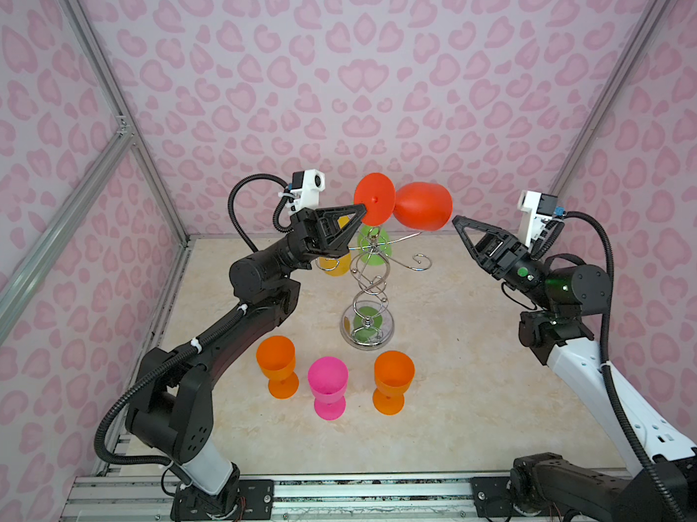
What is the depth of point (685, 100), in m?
0.73
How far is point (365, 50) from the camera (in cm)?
84.3
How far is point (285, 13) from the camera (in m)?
0.79
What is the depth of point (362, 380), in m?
0.91
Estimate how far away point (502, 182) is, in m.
1.11
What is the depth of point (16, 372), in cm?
65.1
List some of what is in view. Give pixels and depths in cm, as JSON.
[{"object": "pink wine glass", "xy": [329, 375], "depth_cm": 77.4}]
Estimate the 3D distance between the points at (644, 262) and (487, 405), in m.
0.48
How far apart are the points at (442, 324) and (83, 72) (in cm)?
104.7
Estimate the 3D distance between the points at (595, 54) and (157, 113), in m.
1.06
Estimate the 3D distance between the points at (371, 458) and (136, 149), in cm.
96.7
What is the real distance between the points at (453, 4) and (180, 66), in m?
0.62
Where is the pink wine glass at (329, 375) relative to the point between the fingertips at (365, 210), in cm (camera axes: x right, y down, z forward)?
-6.0, 31.1, 23.2
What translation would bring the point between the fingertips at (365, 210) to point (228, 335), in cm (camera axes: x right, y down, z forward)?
-19.5, 18.1, -2.0
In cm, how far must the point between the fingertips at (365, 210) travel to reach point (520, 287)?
27.7
